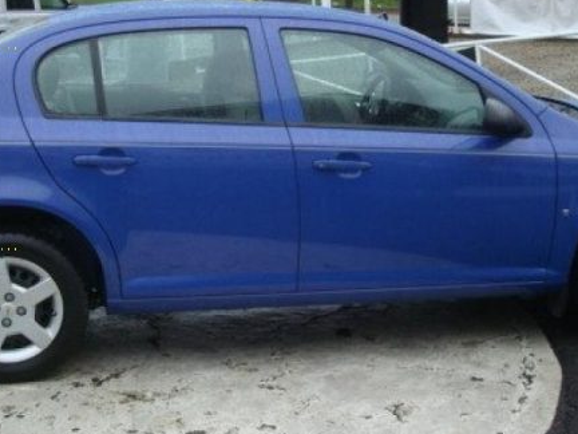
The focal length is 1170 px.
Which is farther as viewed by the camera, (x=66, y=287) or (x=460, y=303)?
(x=460, y=303)

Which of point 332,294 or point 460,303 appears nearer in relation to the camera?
point 332,294

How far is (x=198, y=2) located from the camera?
5.59 m

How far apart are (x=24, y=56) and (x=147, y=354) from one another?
1.48 metres

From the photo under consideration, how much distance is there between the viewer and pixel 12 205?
4.88 m

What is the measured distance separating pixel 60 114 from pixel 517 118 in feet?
6.64

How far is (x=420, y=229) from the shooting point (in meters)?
5.21

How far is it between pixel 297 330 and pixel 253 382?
0.78 m

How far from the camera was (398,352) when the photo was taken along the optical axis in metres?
5.39

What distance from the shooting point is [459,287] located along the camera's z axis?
534 cm

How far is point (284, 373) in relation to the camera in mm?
5153

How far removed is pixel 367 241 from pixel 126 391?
123 cm

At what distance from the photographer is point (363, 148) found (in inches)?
202

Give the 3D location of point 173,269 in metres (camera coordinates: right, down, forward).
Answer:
(-0.50, 0.23, 5.06)

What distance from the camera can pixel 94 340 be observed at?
5662mm

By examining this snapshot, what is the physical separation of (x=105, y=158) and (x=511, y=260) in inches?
75.0

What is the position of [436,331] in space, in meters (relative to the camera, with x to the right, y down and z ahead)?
(0.72, 0.56, 5.70)

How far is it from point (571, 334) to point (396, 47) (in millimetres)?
1658

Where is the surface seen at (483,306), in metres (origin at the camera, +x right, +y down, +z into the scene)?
(1.01, 0.46, 6.11)

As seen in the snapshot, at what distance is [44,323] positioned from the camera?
16.5 ft

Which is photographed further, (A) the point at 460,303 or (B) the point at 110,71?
(A) the point at 460,303
